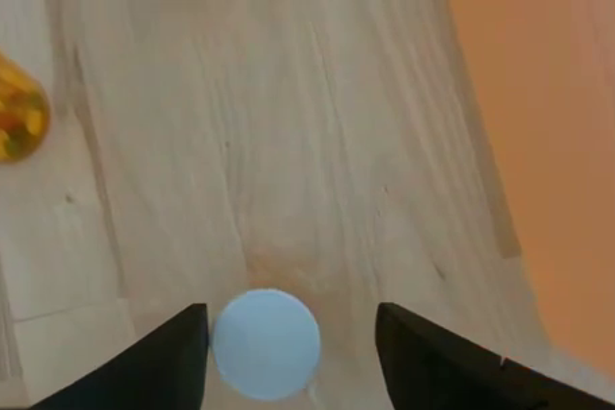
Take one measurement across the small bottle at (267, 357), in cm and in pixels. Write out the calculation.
True size ≈ 2.8 cm
Endpoints: (267, 289), (267, 401)
Apparent size = 401 − 289 = 112 px
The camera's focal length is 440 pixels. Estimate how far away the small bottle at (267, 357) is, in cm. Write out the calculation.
Depth = focal length × true size ÷ apparent size = 440 × 2.8 ÷ 112 = 11.0 cm
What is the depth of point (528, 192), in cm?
16.1
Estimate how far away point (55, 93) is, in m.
0.175
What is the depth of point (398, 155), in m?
0.166
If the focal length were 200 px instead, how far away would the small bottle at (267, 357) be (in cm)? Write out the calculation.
Depth = focal length × true size ÷ apparent size = 200 × 2.8 ÷ 112 = 5.0 cm
